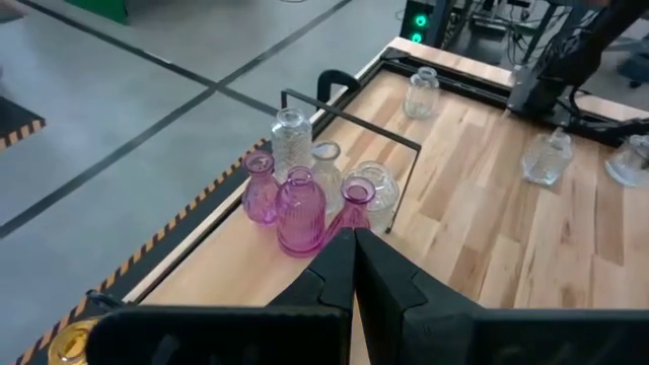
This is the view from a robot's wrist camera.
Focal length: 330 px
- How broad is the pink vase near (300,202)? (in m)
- 0.056 meters.
